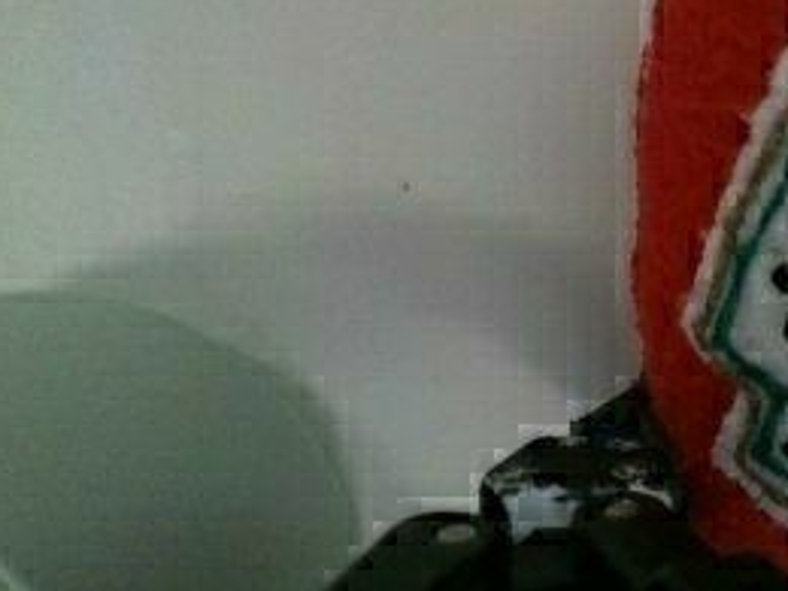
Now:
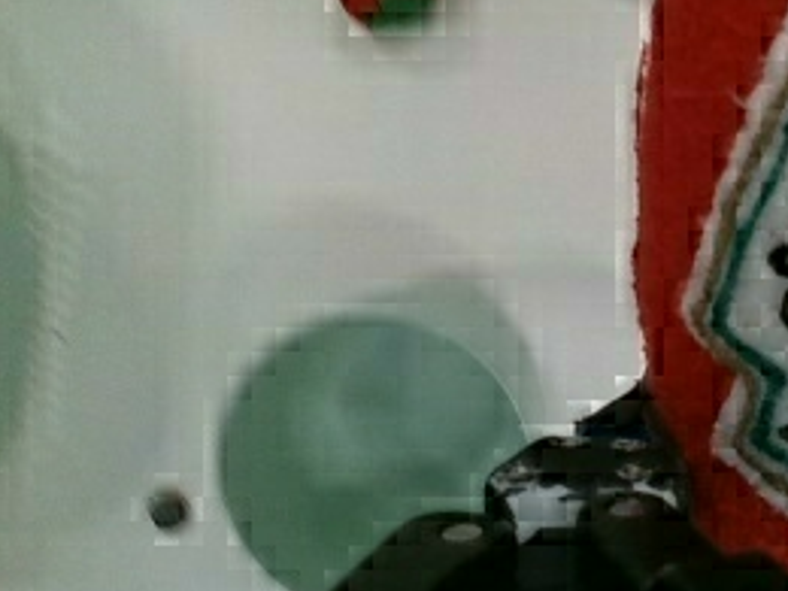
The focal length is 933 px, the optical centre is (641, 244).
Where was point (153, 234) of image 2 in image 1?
out of view
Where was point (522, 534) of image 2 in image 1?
on the gripper
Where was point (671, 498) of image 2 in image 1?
on the gripper
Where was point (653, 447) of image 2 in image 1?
on the gripper
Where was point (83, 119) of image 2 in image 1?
out of view
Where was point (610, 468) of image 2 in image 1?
on the gripper
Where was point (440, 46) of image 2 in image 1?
out of view
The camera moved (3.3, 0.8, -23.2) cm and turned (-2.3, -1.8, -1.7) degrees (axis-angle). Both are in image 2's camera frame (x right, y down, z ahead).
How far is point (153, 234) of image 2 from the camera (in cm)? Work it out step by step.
In image 1: out of view, so can't triangulate
Depth ≈ 37.1 cm
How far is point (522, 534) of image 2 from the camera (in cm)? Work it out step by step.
In image 1: it moves with the camera, so can't triangulate
Depth ≈ 10.9 cm
